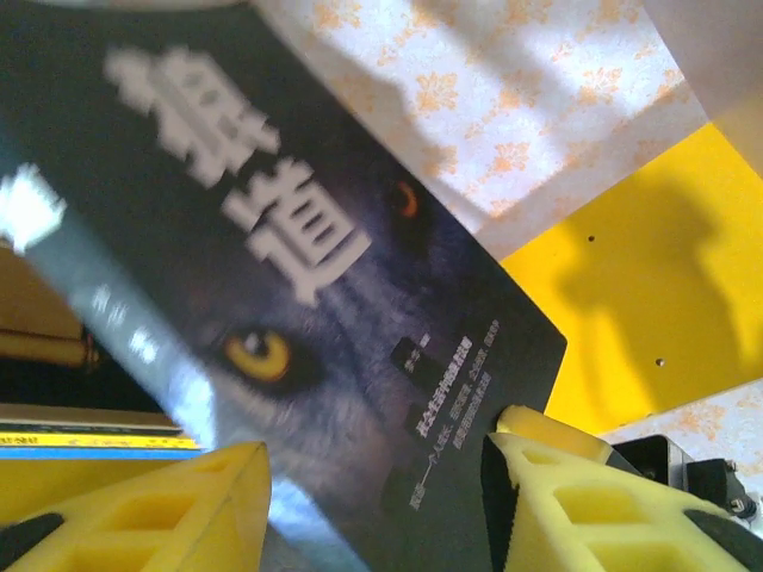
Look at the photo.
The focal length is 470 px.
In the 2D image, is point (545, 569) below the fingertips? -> yes
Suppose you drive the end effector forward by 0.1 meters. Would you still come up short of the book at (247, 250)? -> no
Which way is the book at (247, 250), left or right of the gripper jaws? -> left
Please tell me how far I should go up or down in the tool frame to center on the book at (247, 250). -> up: 0.022 meters
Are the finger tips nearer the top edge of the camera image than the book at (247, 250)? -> no
